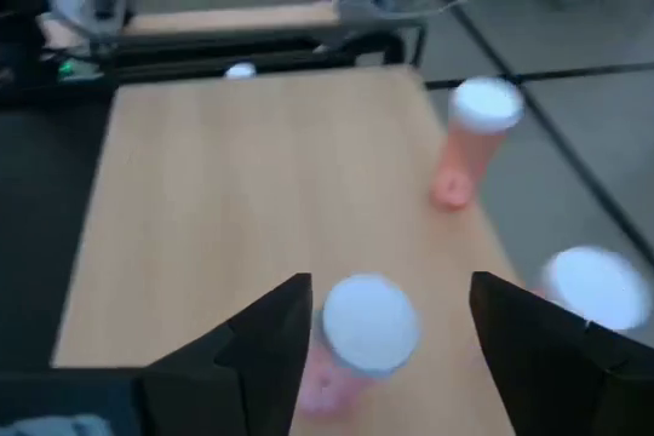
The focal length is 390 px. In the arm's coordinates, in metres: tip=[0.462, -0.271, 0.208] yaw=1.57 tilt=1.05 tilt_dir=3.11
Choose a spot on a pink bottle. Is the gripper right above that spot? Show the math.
Pink bottle: pixel (363, 339)
Going straight down, the gripper lands at: (390, 287)
Error right in the image ≈ -0.008 m
Error up in the image ≈ -0.015 m
Image right, in the arm's axes = (cos(yaw), sin(yaw)) = (cos(1.57), sin(1.57)) = (0.001, 1.000)
Image up, in the arm's axes = (-sin(yaw), cos(yaw)) = (-1.000, 0.001)
Move = error right * image right + error up * image up = -0.008 * (0.001, 1.000) + (-0.015) * (-1.000, 0.001) = (0.015, -0.008) m
New position = tip + move = (0.462, -0.271) + (0.015, -0.008) = (0.477, -0.279) m
Distance to move = sqrt(0.015^2 + (-0.008)^2) = 0.017 m
Lined up (within 0.02 m)? 0.017 < 0.02, so yes
